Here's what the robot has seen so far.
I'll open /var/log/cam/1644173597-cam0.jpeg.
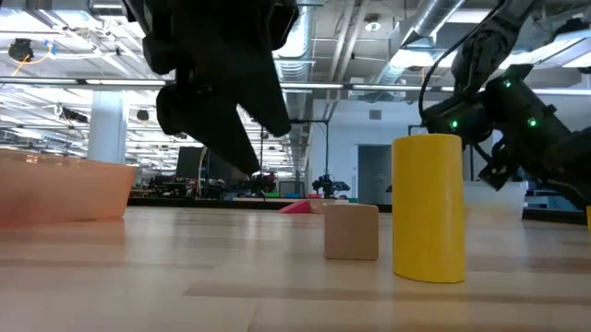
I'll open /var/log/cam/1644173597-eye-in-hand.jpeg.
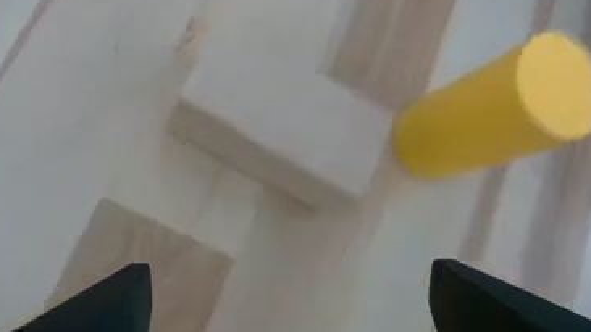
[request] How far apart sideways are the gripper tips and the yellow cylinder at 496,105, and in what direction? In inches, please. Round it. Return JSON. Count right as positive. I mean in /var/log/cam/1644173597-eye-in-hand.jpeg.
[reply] {"right_in": 2}
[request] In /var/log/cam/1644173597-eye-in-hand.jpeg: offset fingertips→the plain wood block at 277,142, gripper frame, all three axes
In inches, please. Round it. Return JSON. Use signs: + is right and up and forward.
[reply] {"right_in": 0, "up_in": 1, "forward_in": 2}
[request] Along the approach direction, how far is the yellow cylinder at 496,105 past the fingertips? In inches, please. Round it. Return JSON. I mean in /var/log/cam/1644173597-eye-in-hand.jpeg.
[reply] {"result_in": 2}
